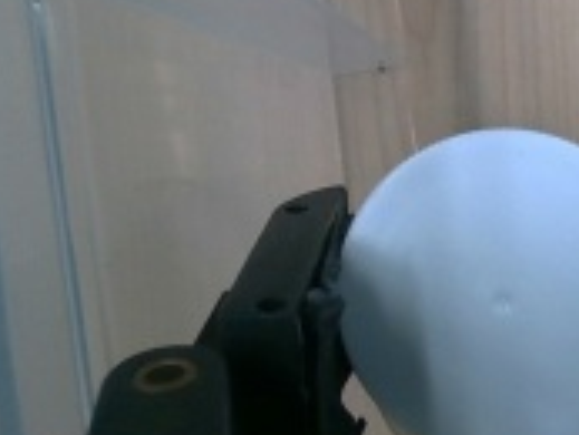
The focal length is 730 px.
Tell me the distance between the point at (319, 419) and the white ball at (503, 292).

0.025 m

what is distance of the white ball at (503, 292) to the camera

0.081 m

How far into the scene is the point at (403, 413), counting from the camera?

0.085 m

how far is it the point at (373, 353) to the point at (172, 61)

0.103 m

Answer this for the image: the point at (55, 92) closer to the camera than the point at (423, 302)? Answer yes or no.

no

